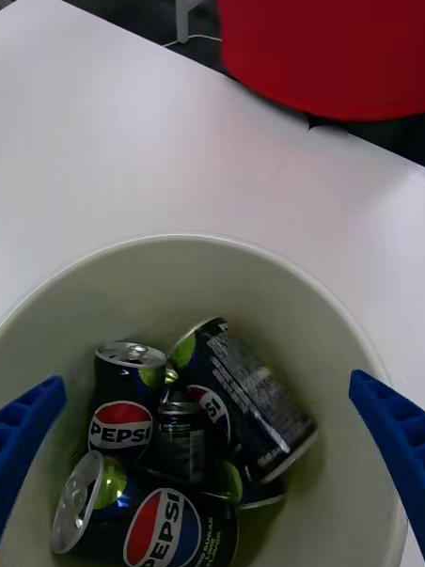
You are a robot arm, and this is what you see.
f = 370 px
- farther from camera (the surface at 139,39 vs the smaller slim grey can at pixel 179,439): surface at 139,39
- the surface at 301,92 camera depth (cm): 54
- farther from viewpoint the surface at 269,407 vs the surface at 287,174: surface at 287,174
- the surface at 55,262 compared to the surface at 345,528, nearer: surface at 345,528
- the surface at 168,13 camera depth (cm): 203
